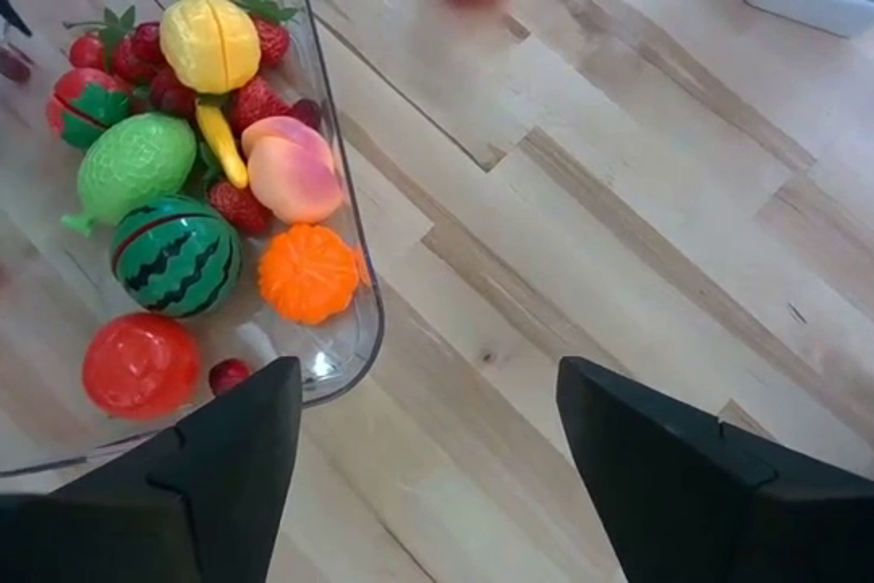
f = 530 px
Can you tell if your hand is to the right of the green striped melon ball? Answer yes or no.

Yes

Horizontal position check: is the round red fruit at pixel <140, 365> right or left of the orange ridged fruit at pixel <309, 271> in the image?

left

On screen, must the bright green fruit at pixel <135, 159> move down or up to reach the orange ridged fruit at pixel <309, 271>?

down

